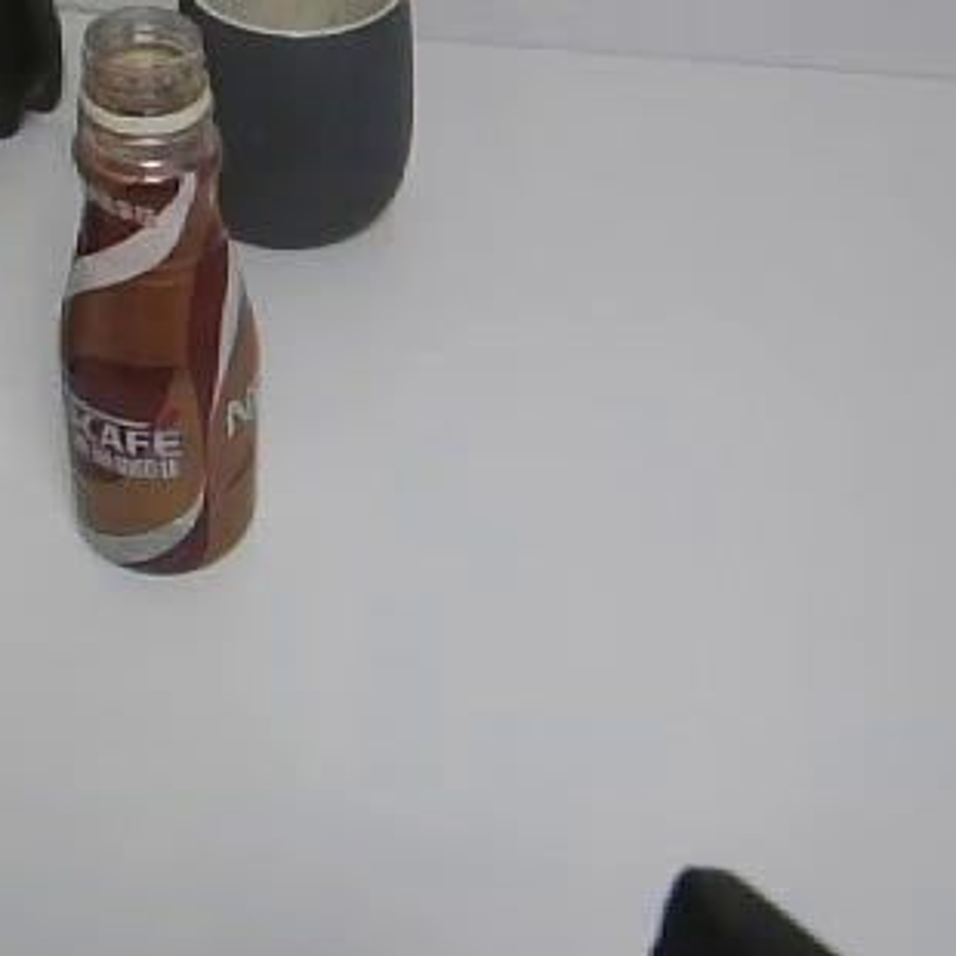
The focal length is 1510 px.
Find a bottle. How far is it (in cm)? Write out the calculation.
Pixel: (158, 337)
Opposite edges: (69, 291), (245, 291)
Span in pixels = 245 − 69 = 176 px
Physical span ≈ 4.5 cm
Depth = focal length × physical span / span in pixels = 1510 × 4.5 / 176 = 38.6 cm
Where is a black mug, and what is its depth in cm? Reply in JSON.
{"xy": [309, 75], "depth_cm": 49.5}
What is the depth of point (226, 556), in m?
0.453
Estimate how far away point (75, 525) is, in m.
0.461
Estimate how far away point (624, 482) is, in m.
0.476
